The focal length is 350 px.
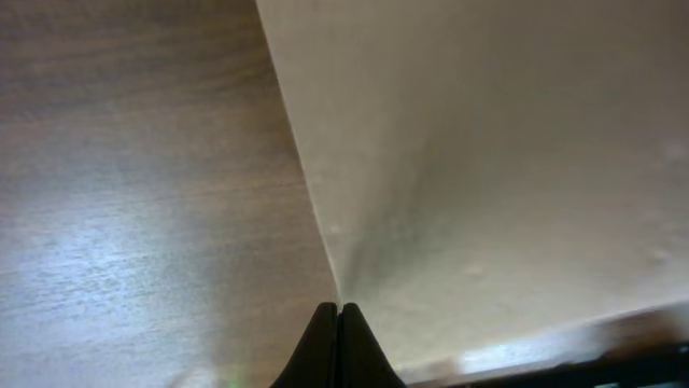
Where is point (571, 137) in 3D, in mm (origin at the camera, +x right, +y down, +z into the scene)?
(148, -38, 229)

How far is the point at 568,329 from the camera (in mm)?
325

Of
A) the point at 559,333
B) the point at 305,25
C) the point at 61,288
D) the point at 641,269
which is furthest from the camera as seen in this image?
the point at 559,333

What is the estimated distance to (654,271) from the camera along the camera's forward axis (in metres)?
0.300

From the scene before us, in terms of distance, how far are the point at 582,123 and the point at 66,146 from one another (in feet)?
1.020

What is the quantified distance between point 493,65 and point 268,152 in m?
0.139

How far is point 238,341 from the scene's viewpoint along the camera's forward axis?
0.281 metres

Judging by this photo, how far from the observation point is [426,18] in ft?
0.594

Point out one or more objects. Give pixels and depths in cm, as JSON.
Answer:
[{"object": "container", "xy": [486, 162], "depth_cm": 23.0}, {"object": "table", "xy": [141, 194], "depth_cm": 21.1}]

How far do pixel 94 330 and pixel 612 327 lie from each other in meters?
0.447

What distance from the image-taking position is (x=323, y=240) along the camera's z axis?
0.243 m

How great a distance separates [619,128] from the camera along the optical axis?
23.0 cm

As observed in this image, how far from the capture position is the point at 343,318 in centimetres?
8.1

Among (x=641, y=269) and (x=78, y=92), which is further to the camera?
(x=641, y=269)

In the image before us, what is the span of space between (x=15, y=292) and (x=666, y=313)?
537mm

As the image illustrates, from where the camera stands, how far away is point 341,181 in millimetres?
222

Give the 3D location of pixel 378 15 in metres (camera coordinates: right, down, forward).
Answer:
(0.016, -0.092, 0.178)

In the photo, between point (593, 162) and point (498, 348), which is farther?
point (498, 348)
